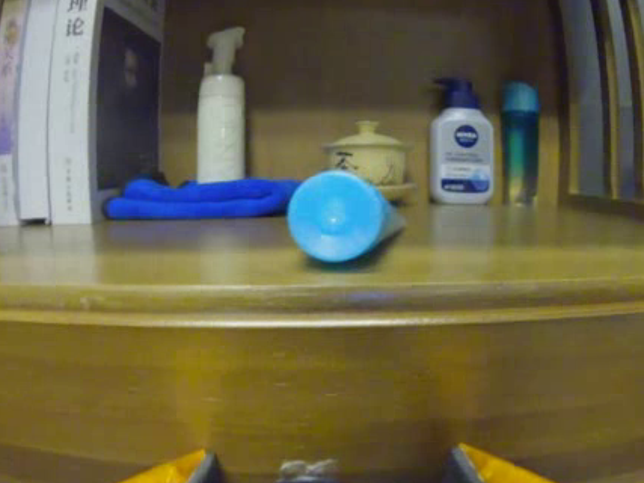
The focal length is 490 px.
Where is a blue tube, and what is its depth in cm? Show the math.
Location: (338, 216)
Opposite edges: (297, 244), (378, 190)
Size in the image = √((378 - 297)² + (244 - 190)²) = 97 px
True size ≈ 3.3 cm
Depth = focal length · true size / size in the image = 490 · 3.3 / 97 = 16.7 cm
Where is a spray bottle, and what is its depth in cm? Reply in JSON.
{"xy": [220, 113], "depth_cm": 40.9}
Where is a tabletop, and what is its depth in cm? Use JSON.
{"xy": [563, 269], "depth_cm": 15.0}
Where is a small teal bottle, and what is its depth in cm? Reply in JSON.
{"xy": [519, 141], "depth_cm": 44.9}
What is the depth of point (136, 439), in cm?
13.3
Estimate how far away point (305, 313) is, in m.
0.131
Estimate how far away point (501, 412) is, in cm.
13.5
